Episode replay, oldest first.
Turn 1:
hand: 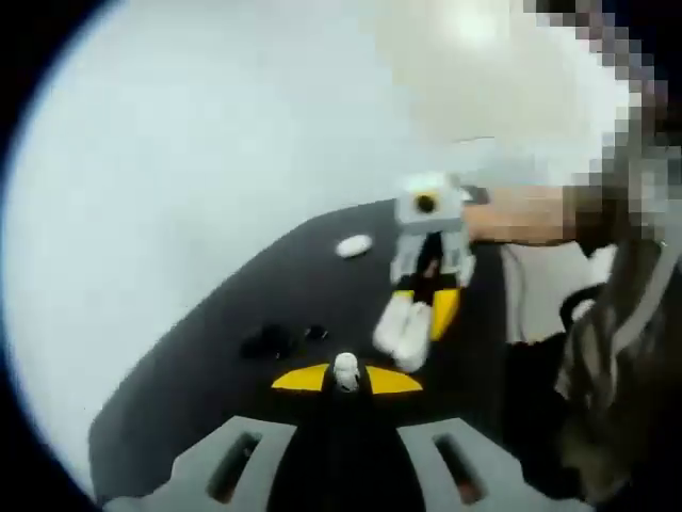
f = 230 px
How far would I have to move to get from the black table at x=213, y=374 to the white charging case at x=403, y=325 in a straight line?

0.273 m

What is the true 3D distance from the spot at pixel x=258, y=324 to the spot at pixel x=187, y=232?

0.415 m

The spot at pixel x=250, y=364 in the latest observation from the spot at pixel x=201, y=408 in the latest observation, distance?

0.098 m

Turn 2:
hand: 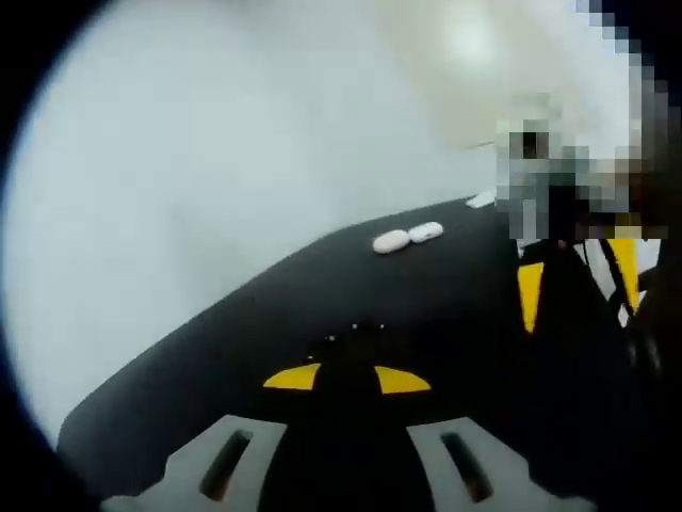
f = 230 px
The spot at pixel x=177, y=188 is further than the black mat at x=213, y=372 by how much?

0.245 m

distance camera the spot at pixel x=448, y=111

0.522 m

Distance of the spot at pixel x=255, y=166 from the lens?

0.644 m

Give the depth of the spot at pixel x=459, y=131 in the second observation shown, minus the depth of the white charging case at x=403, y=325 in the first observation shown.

0.353 m

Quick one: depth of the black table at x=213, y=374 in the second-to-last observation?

0.255 m

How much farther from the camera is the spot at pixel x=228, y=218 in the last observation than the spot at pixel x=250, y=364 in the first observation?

0.310 m

